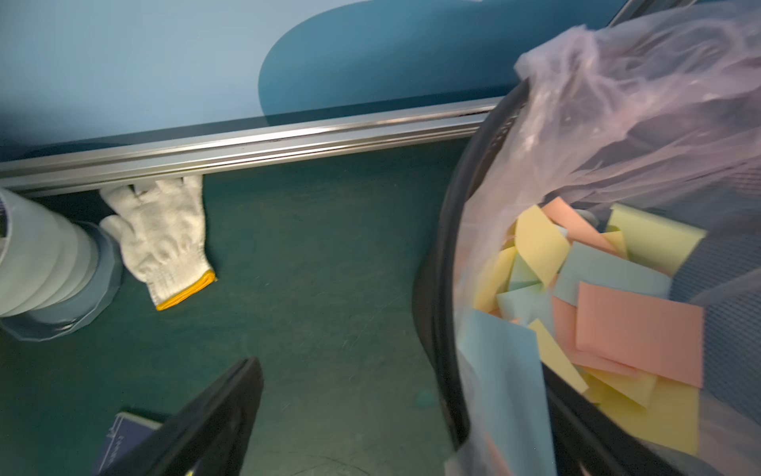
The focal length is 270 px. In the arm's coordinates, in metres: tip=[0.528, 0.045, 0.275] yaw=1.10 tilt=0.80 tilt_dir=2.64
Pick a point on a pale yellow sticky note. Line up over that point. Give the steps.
Pale yellow sticky note: pixel (543, 246)
Going straight down, the gripper lands at: (378, 345)
Offset right in the image: about 0.135 m
Offset up in the image: about 0.079 m
Image right, in the arm's axes = (cos(yaw), sin(yaw)) = (cos(1.10), sin(1.10)) = (0.454, 0.891)
Image up, in the arm's axes = (-sin(yaw), cos(yaw)) = (-0.891, 0.454)
Move = offset right * image right + offset up * image up = 0.135 * (0.454, 0.891) + 0.079 * (-0.891, 0.454) = (-0.009, 0.156) m
Target = tip + move = (0.528, 0.045) + (-0.009, 0.156) = (0.519, 0.201) m
Distance to move = sqrt((-0.009)^2 + 0.156^2) = 0.156 m
Lined up already (within 0.02 m)? 0.156 >= 0.02, so no
